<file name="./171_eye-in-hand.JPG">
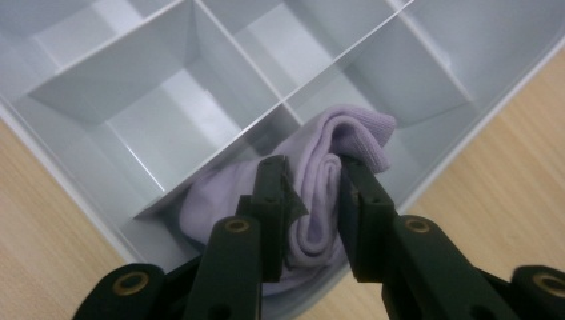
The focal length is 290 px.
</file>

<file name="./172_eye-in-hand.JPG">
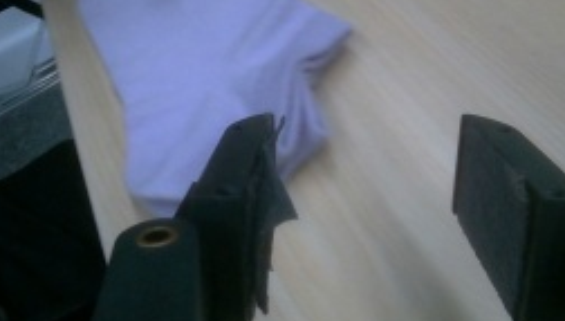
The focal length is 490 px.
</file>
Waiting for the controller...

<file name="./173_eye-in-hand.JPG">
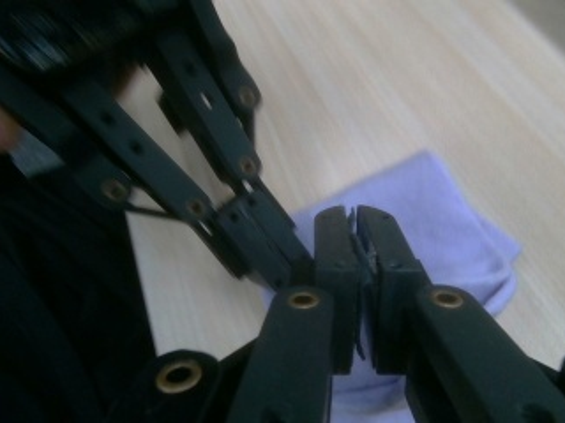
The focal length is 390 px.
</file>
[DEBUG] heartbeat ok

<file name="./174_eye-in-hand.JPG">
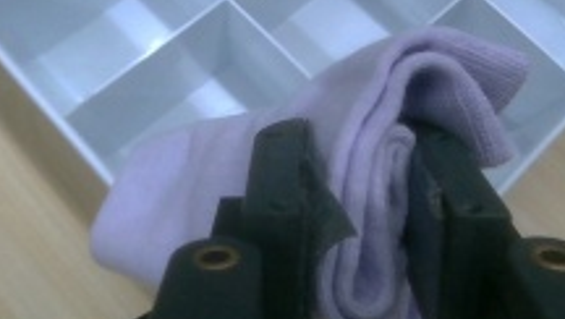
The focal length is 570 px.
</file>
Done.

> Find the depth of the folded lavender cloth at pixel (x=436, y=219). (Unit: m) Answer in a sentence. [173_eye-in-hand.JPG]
The folded lavender cloth at pixel (x=436, y=219) lies at roughly 0.159m from the camera.
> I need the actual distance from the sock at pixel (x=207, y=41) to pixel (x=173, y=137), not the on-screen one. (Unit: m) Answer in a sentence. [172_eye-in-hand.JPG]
Measured point to point, the sock at pixel (x=207, y=41) and pixel (x=173, y=137) are 0.049m apart.
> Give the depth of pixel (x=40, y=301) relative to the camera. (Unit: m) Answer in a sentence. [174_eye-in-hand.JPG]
The distance from the camera to pixel (x=40, y=301) comes out to 0.242m.
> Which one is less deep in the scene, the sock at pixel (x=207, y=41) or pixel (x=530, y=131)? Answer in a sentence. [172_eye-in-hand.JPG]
Between the sock at pixel (x=207, y=41) and pixel (x=530, y=131), the one closer to the camera is pixel (x=530, y=131).
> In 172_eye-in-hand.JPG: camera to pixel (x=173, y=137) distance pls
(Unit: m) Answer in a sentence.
Pixel (x=173, y=137) lies at roughly 0.179m from the camera.
